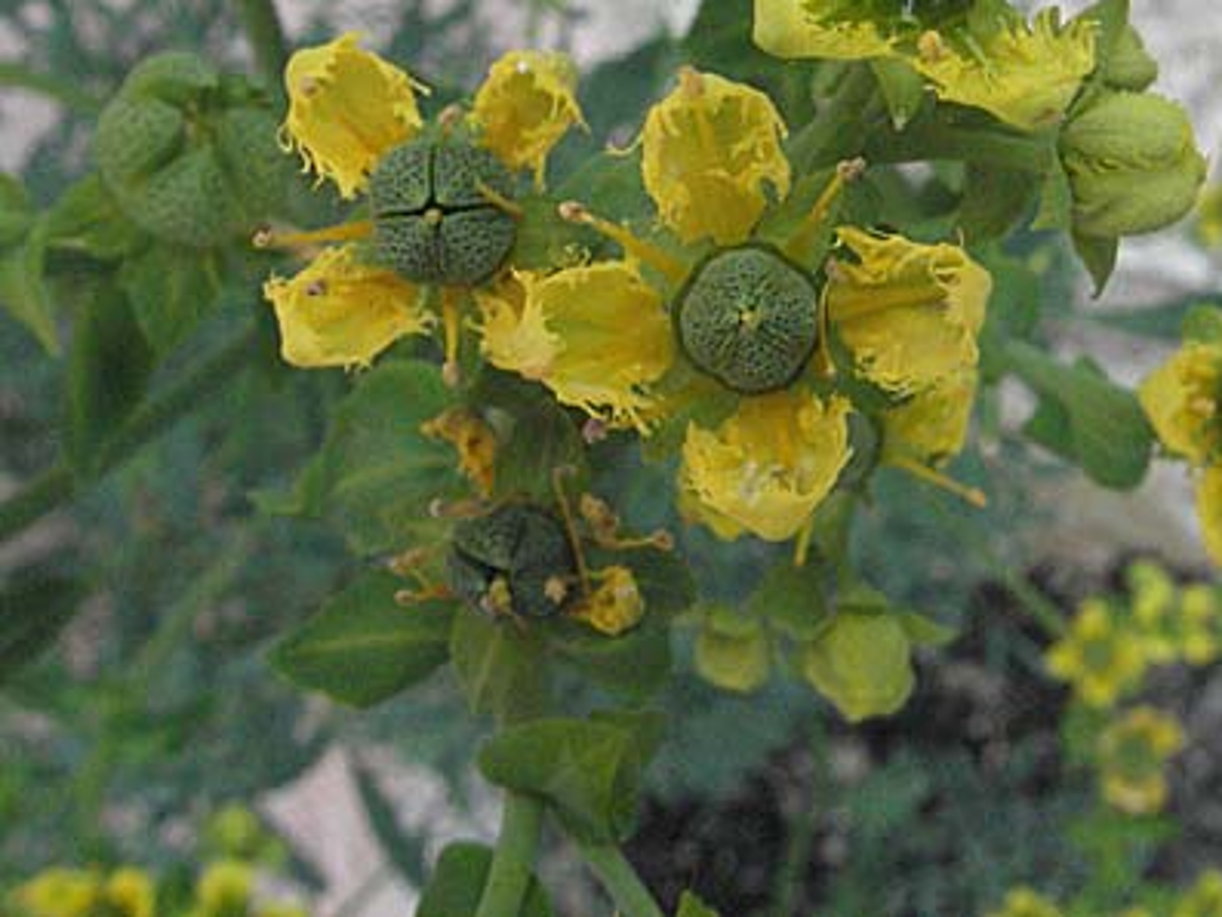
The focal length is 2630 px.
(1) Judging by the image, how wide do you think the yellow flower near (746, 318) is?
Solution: Roughly 1.9 centimetres.
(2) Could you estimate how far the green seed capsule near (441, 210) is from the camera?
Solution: Roughly 11.0 centimetres.
